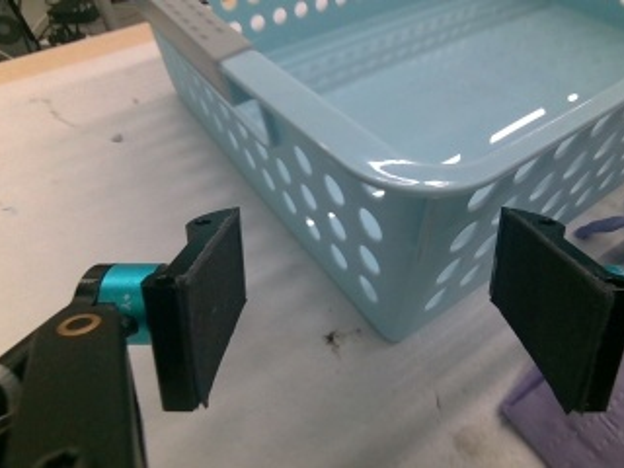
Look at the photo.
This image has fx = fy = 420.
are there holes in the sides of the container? Yes, its sides have rows of oval holes.
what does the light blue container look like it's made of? It looks like it's made of plastic.
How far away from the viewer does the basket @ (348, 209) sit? 11.2 cm
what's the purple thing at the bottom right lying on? the whitish tabletop
